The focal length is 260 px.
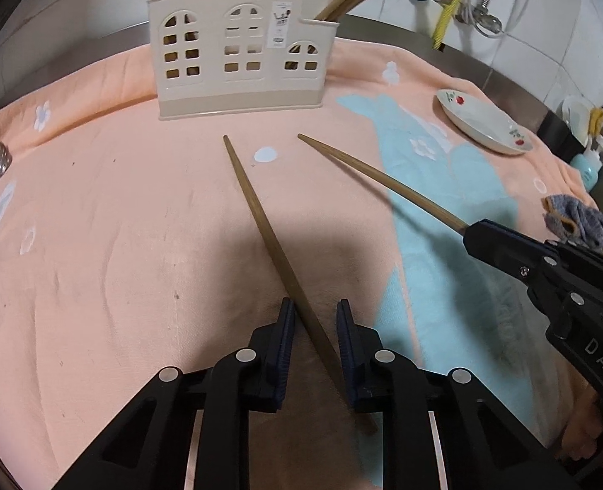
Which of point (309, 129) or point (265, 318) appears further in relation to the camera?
point (309, 129)

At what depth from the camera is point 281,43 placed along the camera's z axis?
0.628ft

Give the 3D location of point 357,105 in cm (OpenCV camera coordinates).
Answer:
(7.0, -18.0, 28.9)

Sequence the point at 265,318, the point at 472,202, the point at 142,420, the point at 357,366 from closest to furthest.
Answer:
1. the point at 142,420
2. the point at 357,366
3. the point at 265,318
4. the point at 472,202

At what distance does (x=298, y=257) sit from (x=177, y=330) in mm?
78

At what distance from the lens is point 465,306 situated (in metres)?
0.14

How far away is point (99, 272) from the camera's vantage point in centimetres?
12.3

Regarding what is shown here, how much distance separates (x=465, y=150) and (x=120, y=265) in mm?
380

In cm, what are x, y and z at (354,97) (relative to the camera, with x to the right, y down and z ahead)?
(7.2, -20.5, 30.7)

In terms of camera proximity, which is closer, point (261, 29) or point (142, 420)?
point (142, 420)

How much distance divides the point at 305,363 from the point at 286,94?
257 millimetres

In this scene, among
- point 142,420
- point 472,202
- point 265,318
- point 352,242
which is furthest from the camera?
point 472,202

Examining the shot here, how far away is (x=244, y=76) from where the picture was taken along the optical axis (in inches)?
8.40

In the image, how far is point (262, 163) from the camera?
0.634ft

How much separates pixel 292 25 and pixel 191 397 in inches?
11.04

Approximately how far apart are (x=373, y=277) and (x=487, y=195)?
18.3cm

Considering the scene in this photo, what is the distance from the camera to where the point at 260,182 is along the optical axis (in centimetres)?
18.0

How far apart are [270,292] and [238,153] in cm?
12.6

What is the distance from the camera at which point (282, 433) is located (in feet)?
0.30

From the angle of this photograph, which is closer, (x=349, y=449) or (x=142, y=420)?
(x=142, y=420)

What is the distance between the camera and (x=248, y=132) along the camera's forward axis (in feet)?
0.72

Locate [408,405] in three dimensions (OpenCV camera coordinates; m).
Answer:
(0.028, 0.042, 0.053)

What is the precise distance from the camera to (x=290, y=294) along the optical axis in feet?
0.43
